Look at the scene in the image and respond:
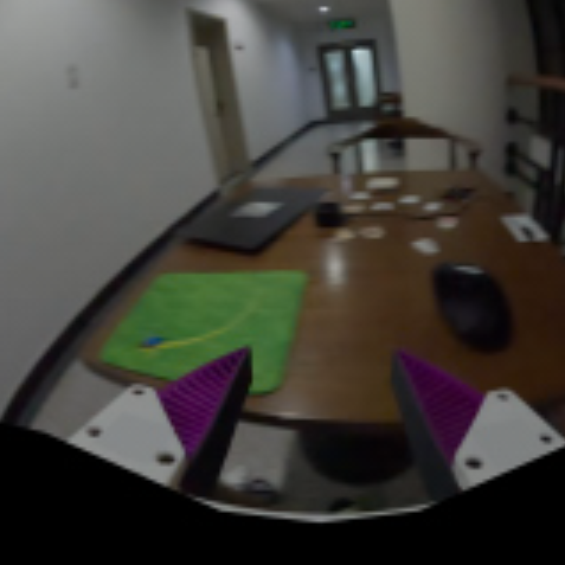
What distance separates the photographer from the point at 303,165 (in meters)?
3.708

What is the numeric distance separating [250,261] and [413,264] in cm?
25.8

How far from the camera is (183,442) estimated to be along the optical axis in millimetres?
79

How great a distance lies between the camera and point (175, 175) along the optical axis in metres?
2.450

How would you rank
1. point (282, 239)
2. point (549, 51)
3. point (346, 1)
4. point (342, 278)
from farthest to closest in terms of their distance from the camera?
1. point (346, 1)
2. point (549, 51)
3. point (282, 239)
4. point (342, 278)

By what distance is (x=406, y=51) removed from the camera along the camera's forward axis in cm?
128.6

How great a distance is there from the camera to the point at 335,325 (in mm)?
352

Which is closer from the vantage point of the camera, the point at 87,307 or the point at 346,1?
the point at 87,307

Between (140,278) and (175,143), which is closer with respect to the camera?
(140,278)

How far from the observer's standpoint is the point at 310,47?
5.196 meters

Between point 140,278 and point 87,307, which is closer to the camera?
point 87,307

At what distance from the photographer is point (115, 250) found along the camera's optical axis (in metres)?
1.908

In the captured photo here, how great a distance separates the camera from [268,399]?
285mm

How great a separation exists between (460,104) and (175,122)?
7.215ft

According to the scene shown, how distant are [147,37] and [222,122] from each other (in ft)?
5.789

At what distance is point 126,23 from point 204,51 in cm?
158.5

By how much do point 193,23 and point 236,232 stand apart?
10.436 feet

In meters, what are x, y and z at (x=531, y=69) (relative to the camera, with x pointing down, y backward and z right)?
(-1.147, -0.971, 1.362)

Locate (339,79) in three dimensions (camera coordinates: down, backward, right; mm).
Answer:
(-4249, -5487, 1111)

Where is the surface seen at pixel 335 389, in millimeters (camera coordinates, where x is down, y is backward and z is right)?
(102, -280, 48)

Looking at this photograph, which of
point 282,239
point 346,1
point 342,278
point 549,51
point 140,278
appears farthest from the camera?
point 346,1

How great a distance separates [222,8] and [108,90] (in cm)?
210.2

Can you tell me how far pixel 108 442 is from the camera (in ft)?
0.227
